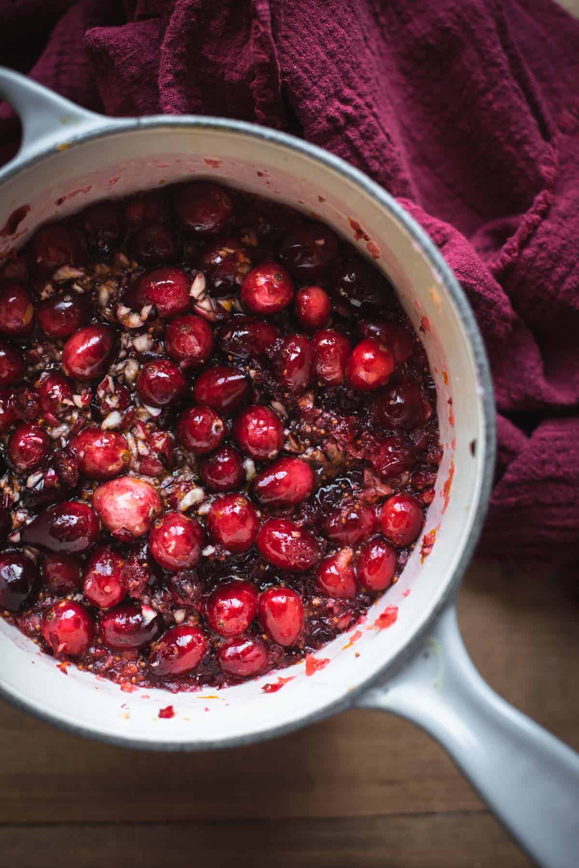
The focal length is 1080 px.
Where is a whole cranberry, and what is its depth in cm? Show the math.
Pixel: (127, 507)
Endpoints: (95, 491), (155, 520)
Size in pixels = √((155 - 95)² + (520 - 491)²) = 67 px
Physical size ≈ 1.9 cm
Depth = focal length · physical size / size in pixels = 1080 · 1.9 / 67 = 30.6 cm
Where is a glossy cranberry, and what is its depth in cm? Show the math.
Pixel: (63, 528)
Endpoints: (20, 535), (98, 524)
Size in pixels = √((98 - 20)² + (535 - 524)²) = 79 px
Physical size ≈ 2.2 cm
Depth = focal length · physical size / size in pixels = 1080 · 2.2 / 79 = 30.1 cm
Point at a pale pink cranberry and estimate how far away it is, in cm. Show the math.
Pixel: (281, 614)
Endpoints: (274, 588), (288, 645)
Size in pixels = √((288 - 274)² + (645 - 588)²) = 59 px
Physical size ≈ 1.7 cm
Depth = focal length · physical size / size in pixels = 1080 · 1.7 / 59 = 31.1 cm
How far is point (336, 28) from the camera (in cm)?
31.0
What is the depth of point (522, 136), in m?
0.328
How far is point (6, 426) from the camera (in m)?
0.309
